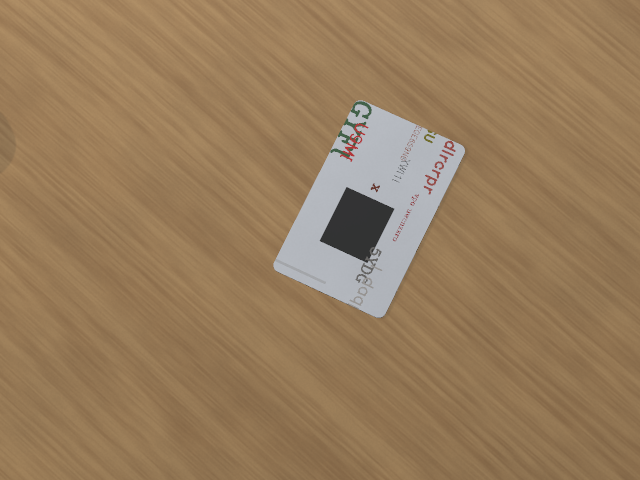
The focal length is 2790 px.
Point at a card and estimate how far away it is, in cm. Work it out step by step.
Pixel: (369, 209)
Edges: (326, 294), (411, 122)
Size in pixels = √((411 − 326)² + (294 − 122)²) = 192 px
True size ≈ 8.6 cm
Distance = focal length × true size / size in pixels = 2790 × 8.6 / 192 = 125.0 cm
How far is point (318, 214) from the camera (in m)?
1.221
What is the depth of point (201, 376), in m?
1.207
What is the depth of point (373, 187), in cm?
122.3
